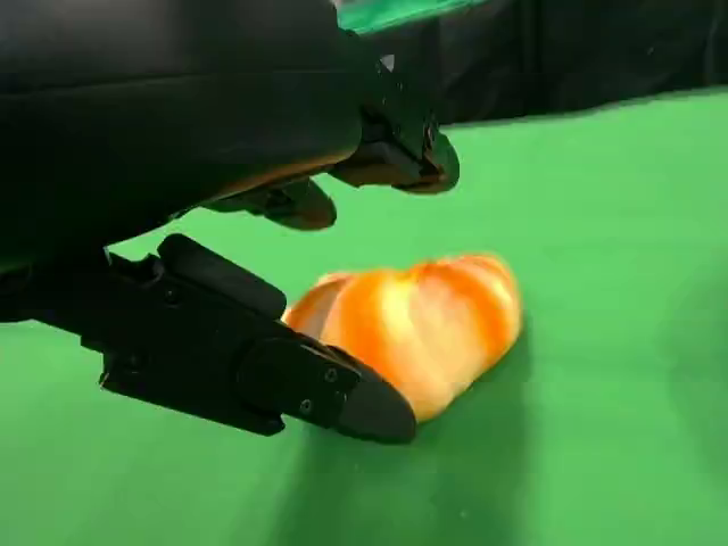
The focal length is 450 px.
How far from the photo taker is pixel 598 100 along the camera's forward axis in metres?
0.654

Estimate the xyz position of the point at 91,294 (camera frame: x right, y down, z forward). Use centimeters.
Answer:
(-4.9, 0.3, 7.7)

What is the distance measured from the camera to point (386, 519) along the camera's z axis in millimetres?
146

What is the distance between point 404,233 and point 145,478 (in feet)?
0.689

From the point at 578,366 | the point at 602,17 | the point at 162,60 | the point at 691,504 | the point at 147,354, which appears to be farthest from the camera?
the point at 602,17

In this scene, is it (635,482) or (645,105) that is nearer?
(635,482)

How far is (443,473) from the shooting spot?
0.504ft

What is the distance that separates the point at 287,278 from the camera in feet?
1.019

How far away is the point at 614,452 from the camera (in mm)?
142

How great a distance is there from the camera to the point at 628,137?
0.347 m

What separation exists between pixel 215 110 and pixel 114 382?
53 millimetres

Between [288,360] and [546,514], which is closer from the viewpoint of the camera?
[288,360]

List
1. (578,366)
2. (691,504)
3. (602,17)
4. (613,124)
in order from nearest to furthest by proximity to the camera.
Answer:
(691,504), (578,366), (613,124), (602,17)

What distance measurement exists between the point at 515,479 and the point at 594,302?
0.319 feet

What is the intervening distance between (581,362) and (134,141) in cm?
17.3

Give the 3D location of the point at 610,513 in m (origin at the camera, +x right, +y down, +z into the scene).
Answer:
(0.069, 0.069, 0.127)

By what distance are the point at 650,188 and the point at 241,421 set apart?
0.922 ft

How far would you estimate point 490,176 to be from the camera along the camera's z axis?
1.177 ft

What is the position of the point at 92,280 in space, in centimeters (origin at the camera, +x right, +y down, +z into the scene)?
(-4.8, 0.1, 7.7)

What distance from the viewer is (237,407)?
9.4 centimetres

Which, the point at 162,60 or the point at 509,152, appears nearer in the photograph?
the point at 162,60

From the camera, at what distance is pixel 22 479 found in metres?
0.215

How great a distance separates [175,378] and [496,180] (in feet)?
1.027
